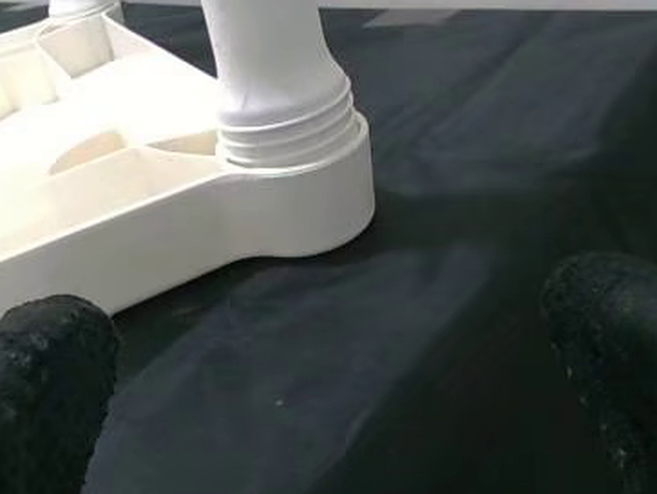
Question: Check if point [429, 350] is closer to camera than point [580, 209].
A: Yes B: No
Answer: A: Yes

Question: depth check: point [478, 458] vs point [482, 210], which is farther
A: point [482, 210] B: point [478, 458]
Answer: A: point [482, 210]

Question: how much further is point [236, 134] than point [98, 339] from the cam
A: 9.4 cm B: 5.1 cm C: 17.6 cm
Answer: C: 17.6 cm

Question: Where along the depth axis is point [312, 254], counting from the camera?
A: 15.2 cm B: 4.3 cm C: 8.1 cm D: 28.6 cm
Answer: D: 28.6 cm

